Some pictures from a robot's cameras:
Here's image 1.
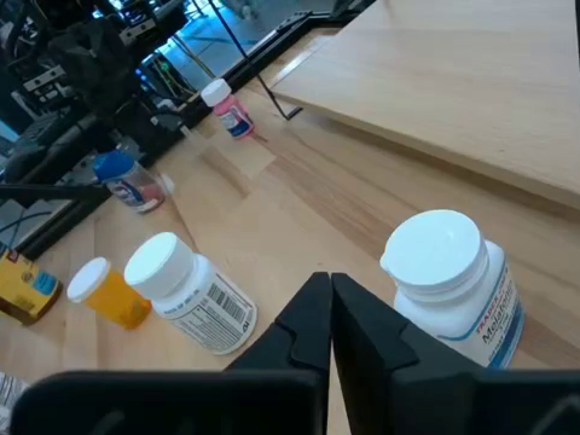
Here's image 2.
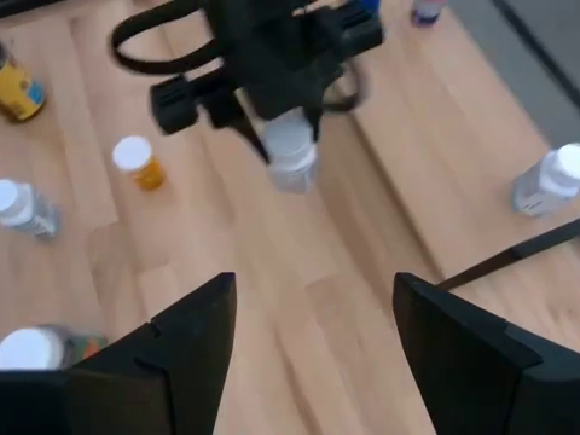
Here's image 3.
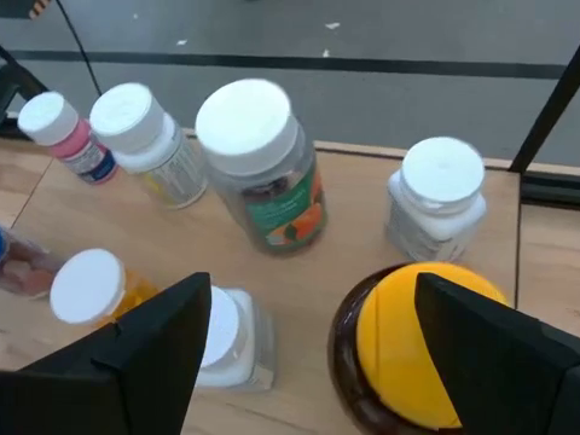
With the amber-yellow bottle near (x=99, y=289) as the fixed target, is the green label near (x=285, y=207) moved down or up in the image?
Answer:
down
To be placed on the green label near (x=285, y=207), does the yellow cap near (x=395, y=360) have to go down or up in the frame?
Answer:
up
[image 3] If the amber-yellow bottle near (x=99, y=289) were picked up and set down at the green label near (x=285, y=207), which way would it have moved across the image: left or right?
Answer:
right
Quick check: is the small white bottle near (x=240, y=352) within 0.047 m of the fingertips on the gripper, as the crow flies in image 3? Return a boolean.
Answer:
False
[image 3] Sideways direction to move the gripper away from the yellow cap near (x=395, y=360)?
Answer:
left
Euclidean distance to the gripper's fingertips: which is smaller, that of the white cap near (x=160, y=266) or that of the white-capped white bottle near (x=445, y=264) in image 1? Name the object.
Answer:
white-capped white bottle
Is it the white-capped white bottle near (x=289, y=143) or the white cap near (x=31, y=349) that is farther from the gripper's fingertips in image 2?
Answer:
white cap
